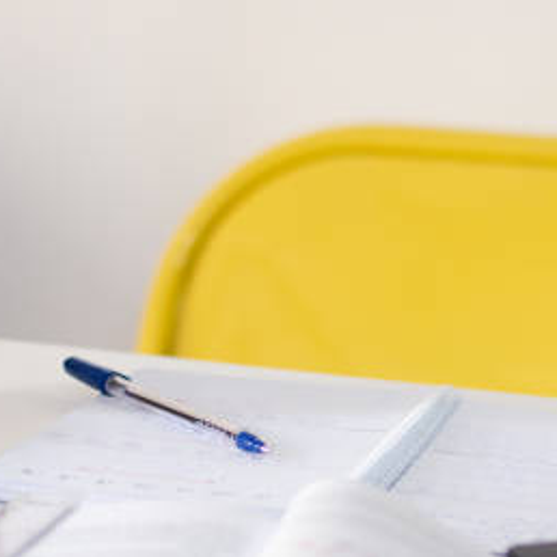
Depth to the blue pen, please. I'd estimate 1.15 m.
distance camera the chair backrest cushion The camera is 1.48 m from the chair backrest cushion.
